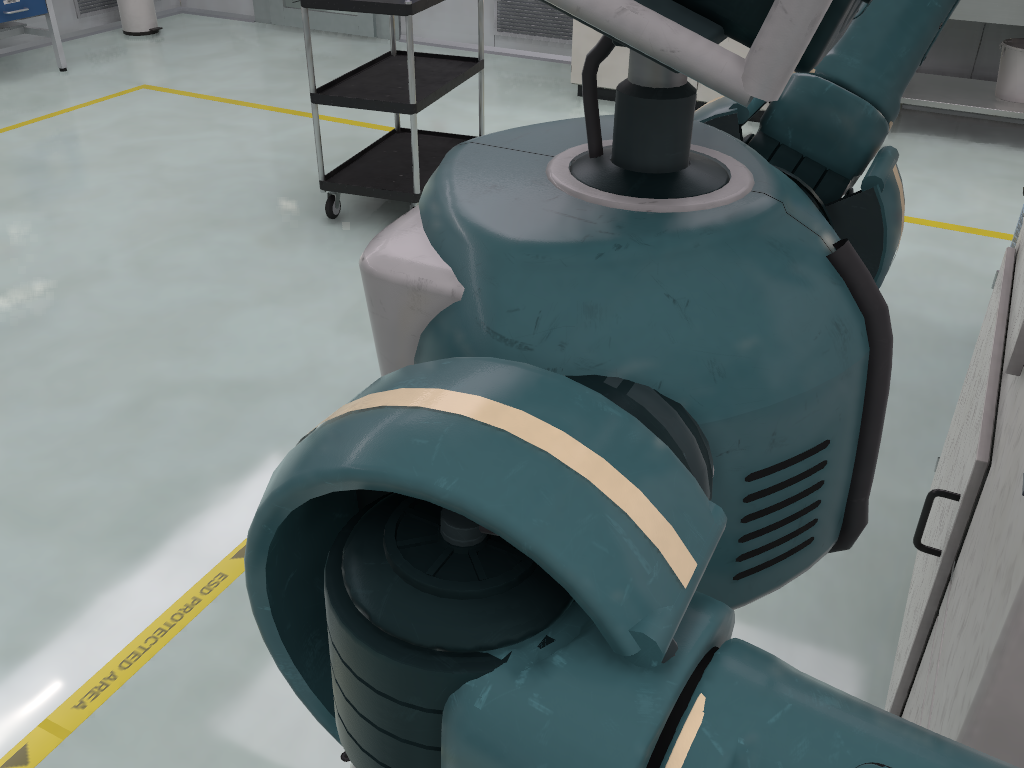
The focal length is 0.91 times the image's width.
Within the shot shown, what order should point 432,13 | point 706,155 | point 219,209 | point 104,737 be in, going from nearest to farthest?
point 706,155, point 104,737, point 219,209, point 432,13

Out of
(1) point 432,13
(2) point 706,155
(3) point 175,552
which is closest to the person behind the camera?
(2) point 706,155

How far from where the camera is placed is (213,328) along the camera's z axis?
309.7 cm

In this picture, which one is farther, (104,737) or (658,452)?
(104,737)

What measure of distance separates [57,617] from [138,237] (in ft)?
6.809

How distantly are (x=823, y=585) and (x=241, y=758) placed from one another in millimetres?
1286

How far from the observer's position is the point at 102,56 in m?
6.184

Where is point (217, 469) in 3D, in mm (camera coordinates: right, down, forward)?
(-772, 224, 2458)

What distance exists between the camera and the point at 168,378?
283.3 cm

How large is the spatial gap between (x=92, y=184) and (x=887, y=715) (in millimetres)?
4513

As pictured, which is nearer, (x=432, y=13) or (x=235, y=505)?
(x=235, y=505)

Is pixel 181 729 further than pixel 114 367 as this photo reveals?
No

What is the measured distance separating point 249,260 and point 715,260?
334.5 centimetres

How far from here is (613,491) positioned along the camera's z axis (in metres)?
0.285

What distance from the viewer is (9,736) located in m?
1.763

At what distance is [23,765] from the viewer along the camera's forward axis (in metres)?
1.710

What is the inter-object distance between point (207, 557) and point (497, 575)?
6.689 feet

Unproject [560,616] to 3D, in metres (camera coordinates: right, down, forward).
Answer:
(0.015, 0.073, 0.294)

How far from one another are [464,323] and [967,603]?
3.206 feet

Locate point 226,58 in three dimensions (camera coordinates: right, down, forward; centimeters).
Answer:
(-187.9, -214.2, 617.1)

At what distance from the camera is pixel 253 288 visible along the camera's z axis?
3346 millimetres

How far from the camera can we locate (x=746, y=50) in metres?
4.869

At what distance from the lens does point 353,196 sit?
4.109 m
